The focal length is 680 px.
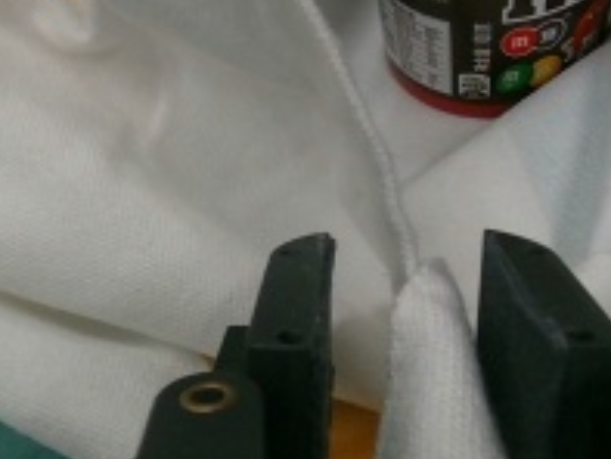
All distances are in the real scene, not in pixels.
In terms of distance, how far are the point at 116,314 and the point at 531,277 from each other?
5.7 centimetres

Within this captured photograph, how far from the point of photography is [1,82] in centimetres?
10.9

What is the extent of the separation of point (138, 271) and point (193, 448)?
3.8 cm

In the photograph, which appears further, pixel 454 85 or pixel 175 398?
pixel 454 85

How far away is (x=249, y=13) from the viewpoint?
9.7cm

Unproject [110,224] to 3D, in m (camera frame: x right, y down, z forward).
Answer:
(-0.027, -0.001, 0.096)

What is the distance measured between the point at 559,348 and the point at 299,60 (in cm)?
5.3

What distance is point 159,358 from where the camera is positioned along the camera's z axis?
97 mm

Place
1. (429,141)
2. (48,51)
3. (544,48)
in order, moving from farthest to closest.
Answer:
(429,141), (544,48), (48,51)

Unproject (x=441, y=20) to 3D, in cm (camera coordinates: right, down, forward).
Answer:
(3.3, -5.1, 16.4)

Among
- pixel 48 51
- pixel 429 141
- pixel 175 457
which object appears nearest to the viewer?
pixel 175 457

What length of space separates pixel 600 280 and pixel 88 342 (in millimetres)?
99

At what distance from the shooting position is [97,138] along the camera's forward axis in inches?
4.20

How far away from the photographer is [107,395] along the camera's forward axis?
9.4 centimetres

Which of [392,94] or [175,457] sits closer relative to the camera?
[175,457]

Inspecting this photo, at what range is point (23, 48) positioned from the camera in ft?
0.393

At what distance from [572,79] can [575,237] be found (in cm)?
4.2

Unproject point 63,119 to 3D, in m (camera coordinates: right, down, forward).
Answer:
(-0.037, -0.017, 0.106)

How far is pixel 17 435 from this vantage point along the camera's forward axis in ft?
0.484

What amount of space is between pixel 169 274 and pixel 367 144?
33 millimetres

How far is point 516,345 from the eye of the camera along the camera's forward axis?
8.2cm

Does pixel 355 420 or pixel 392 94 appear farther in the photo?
pixel 392 94

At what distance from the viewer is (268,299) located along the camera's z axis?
0.270 feet
